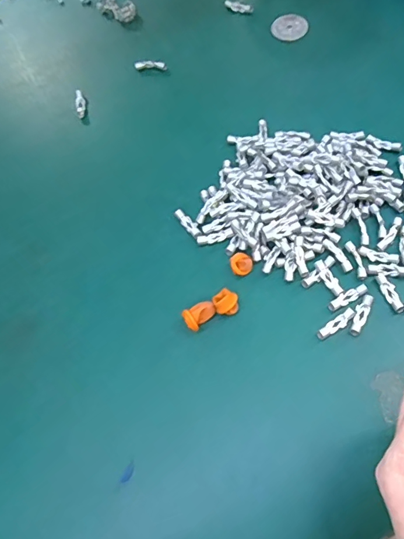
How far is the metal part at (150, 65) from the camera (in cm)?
50.2
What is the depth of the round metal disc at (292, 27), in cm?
51.3
